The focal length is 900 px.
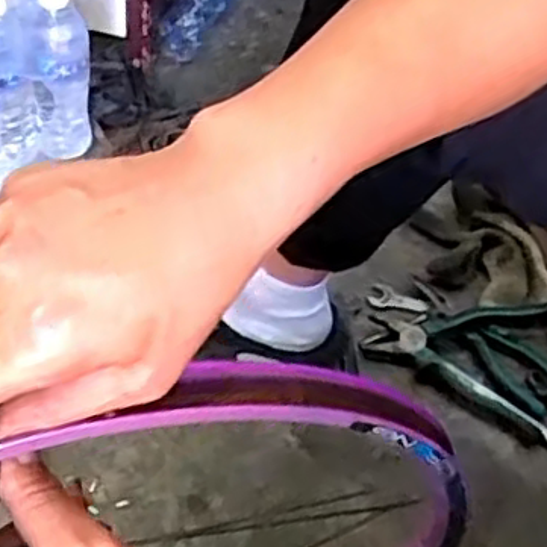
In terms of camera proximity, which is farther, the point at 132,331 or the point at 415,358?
the point at 415,358

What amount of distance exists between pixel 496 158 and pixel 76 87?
0.624m

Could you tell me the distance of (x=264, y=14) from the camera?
4.310 ft

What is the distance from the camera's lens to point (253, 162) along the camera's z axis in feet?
1.064

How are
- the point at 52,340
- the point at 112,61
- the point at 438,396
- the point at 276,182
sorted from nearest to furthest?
the point at 52,340, the point at 276,182, the point at 438,396, the point at 112,61

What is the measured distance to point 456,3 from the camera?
0.359m

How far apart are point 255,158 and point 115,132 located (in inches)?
30.96

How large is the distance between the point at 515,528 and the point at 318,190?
55.4 cm

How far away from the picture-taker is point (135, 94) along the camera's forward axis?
1.118 meters

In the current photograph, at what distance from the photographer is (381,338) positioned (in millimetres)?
906

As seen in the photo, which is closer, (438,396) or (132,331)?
(132,331)

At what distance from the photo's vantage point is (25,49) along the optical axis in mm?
940

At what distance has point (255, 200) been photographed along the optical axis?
0.323 m

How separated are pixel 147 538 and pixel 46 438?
0.448 meters

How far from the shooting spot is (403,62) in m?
0.348

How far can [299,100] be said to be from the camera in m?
0.338

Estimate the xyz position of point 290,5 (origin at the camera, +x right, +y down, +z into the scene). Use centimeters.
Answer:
(2.5, -40.4, 133.6)

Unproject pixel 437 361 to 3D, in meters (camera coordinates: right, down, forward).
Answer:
(0.159, 0.085, 0.891)

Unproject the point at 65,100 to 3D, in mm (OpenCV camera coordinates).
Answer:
(-237, -198, 1010)

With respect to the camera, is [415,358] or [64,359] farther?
[415,358]

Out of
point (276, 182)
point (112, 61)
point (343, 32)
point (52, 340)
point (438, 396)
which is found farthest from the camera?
point (112, 61)

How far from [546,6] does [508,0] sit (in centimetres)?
1.7

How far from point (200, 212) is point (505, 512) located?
58.8cm
